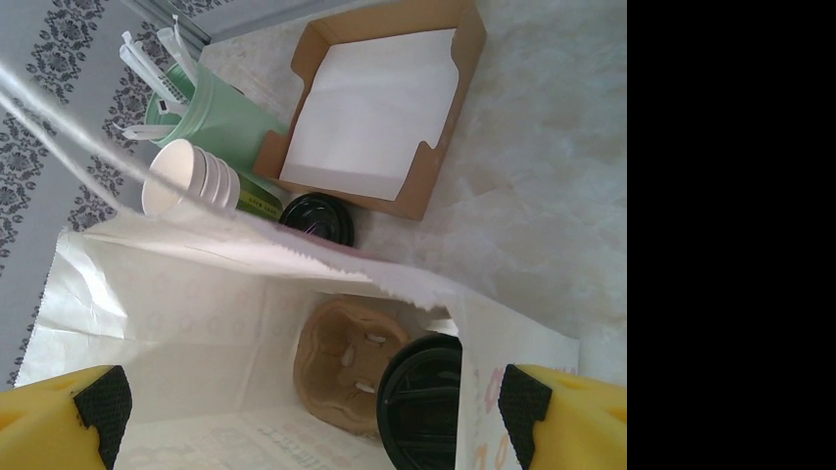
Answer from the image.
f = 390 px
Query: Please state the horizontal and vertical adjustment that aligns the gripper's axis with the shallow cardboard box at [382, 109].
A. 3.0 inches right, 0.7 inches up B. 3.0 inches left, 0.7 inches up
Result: A
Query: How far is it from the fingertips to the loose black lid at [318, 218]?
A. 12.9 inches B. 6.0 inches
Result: A
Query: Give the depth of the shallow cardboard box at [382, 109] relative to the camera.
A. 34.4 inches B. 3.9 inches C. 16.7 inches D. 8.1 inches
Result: C
